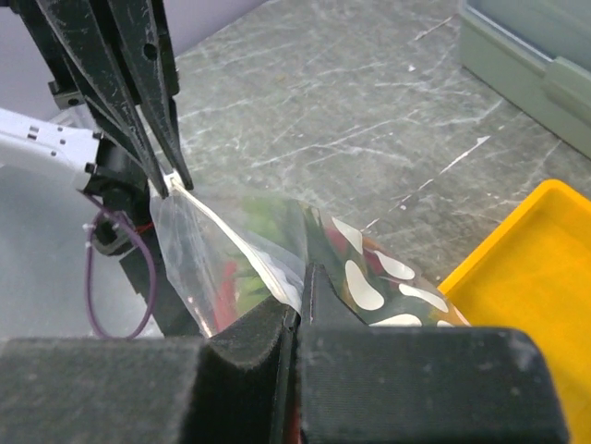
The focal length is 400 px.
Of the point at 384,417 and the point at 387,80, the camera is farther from the point at 387,80.
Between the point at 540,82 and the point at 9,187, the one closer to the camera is the point at 540,82.
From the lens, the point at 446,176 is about 0.573 m away.
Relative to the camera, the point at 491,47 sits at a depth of 0.547 m.
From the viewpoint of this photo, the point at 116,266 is 0.618 m away.
